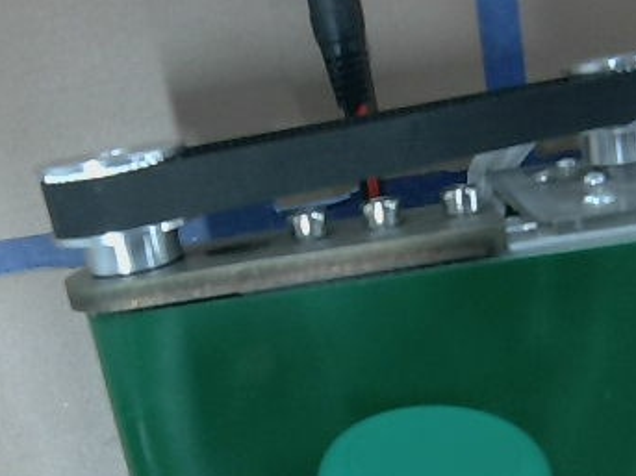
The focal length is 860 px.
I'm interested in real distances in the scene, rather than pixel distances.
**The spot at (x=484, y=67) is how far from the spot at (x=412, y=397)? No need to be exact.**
0.09 metres

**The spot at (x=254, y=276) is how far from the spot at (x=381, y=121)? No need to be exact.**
0.04 metres

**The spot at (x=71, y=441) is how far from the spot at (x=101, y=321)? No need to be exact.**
0.10 metres

